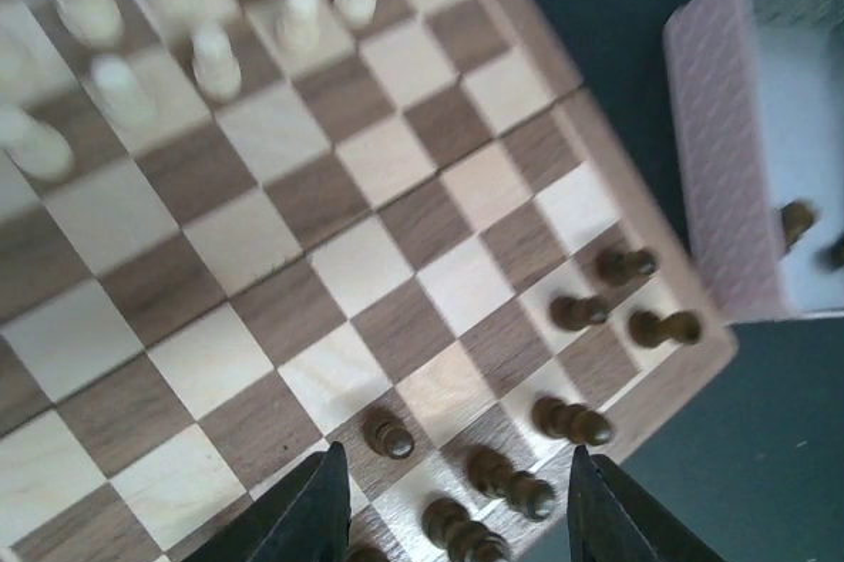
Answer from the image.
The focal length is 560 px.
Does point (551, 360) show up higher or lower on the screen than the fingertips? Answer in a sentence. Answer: Point (551, 360) is higher in the frame.
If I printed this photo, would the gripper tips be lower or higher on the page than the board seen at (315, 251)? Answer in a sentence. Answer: The gripper tips are lower in the photo.
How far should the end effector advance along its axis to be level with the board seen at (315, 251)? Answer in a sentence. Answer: Projected onto the approach axis, the distance from the fingertips to the board seen at (315, 251) comes to 11.7 cm.
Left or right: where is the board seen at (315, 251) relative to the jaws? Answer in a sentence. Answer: Relative to the gripper, the board seen at (315, 251) is on the left.
